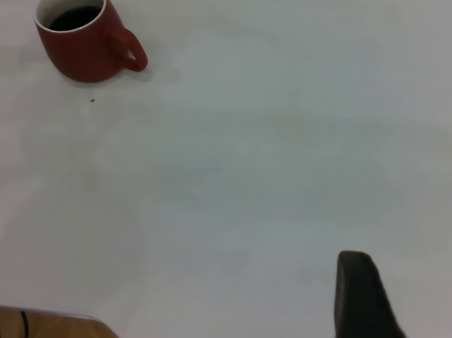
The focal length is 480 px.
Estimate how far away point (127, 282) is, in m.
0.419
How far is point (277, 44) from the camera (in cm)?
55.0
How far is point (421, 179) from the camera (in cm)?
46.7
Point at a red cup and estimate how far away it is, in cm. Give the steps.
Pixel: (79, 42)
Edge pixels: (50, 58), (119, 16)
Span in the image = √((119 - 50)² + (58 - 16)²) = 81 px
True span ≈ 8.1 cm
Distance from the camera = focal length · true span / span in the image = 480 · 8.1 / 81 = 48.0 cm
